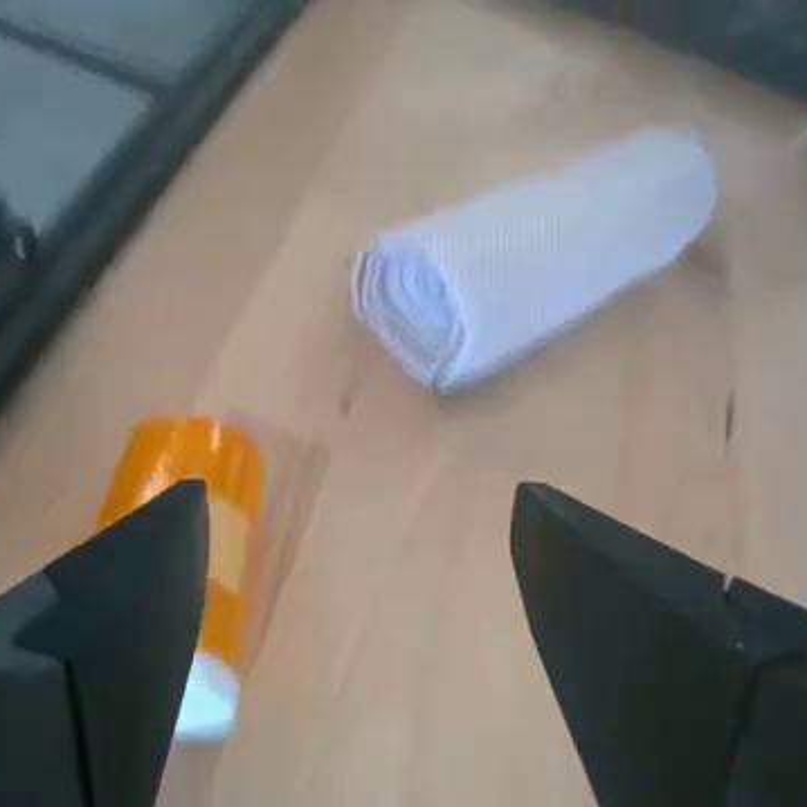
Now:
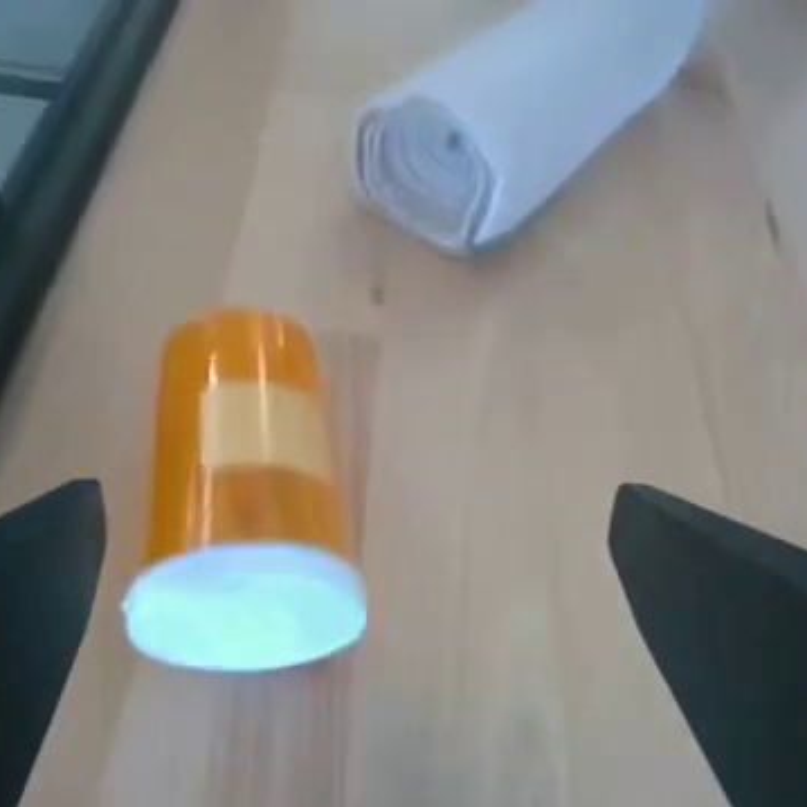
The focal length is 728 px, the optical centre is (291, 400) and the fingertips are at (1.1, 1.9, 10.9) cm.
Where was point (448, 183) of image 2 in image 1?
[431, 320]
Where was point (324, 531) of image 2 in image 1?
[222, 639]
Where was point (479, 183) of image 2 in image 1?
[454, 330]
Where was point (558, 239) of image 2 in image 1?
[528, 387]
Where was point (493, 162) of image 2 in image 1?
[467, 317]
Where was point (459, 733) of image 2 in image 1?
out of view
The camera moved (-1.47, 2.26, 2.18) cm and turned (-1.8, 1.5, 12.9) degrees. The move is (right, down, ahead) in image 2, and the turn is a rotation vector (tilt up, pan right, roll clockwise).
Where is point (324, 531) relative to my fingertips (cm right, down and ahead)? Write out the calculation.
Same point in image 1: (222, 639)
Lens distortion: small
With the camera's turn undone = (222, 639) rotated by (1.8, -1.5, -12.9) degrees = (256, 626)
Parallax in y = 626 - 531 = 95 px
Pixels from centre = 626 - 400 = 226 px
Depth = (focal length · move down - pixels from centre · move ahead) / parallax = (728 · 2.26 - 226 · 2.18) / 95 = (1645.28 - 492.68) / 95 = 1152.6 / 95 = 12.1 cm
Right of the camera = (x - centre x) · depth / focal length = (324 - 291) · 12.1 / 728 = 0.5 cm
Down from the camera = (y - centre y) · depth / focal length = (531 - 400) · 12.1 / 728 = 2.2 cm
From the fingertips = (right, down, depth) - fingertips = (0.5, 2.2, 12.1) - (1.1, 1.9, 10.9) = (-0.6, 0.3, 1.2) cm
Between the fingers? maybe
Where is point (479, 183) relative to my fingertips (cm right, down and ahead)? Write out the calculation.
Same point in image 1: (454, 330)
Lens distortion: small
With the camera's turn undone = (454, 330) rotated by (1.8, -1.5, -12.9) degrees = (413, 275)
Parallax in y = 275 - 183 = 92 px
Pixels from centre = 275 - 400 = -125 px
Depth = (focal length · move down - pixels from centre · move ahead) / parallax = (728 · 2.26 - (-125) · 2.18) / 92 = (1645.28 - (-272.5)) / 92 = 1917.78 / 92 = 20.8 cm
Right of the camera = (x - centre x) · depth / focal length = (479 - 291) · 20.8 / 728 = 5.4 cm
Down from the camera = (y - centre y) · depth / focal length = (183 - 400) · 20.8 / 728 = -6.2 cm
From the fingertips = (right, down, depth) - fingertips = (5.4, -6.2, 20.8) - (1.1, 1.9, 10.9) = (4.3, -8.1, 9.9) cm
Between the fingers? no
